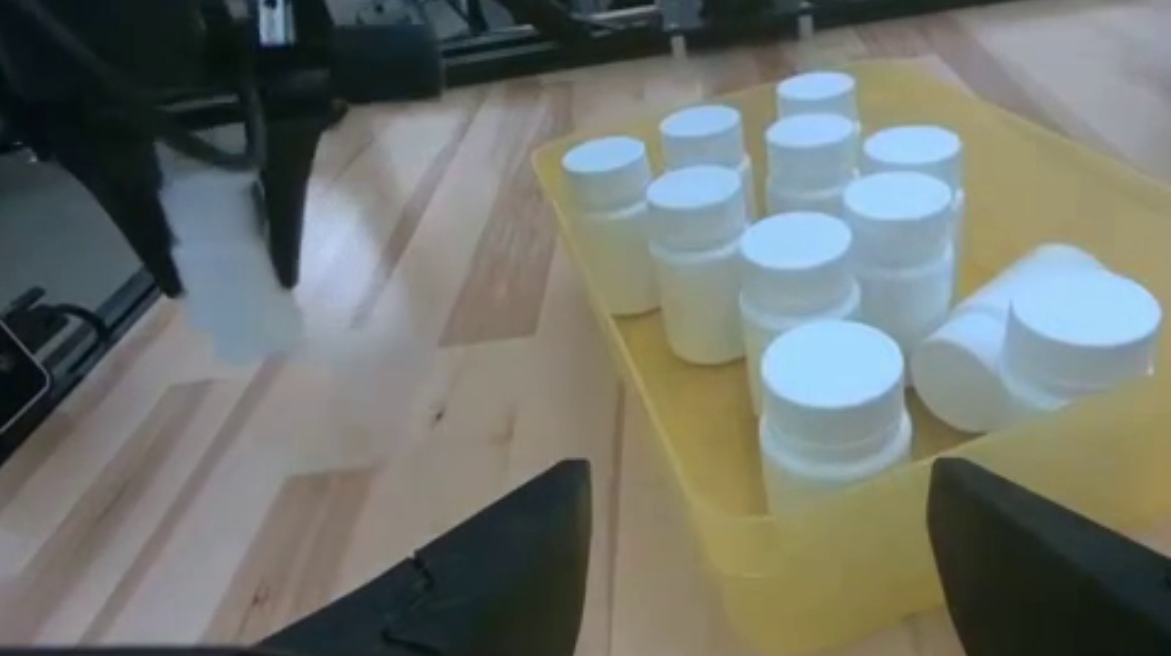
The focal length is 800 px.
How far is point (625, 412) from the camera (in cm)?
31.0
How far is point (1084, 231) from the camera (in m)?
0.296
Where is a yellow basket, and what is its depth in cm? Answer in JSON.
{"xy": [821, 569], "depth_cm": 19.1}
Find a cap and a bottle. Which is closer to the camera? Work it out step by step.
Cap: pixel (603, 162), depth ≈ 32.7 cm
Bottle: pixel (696, 192), depth ≈ 29.0 cm
Comparison: 29.0 < 32.7
Answer: bottle
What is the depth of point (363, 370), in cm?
35.9
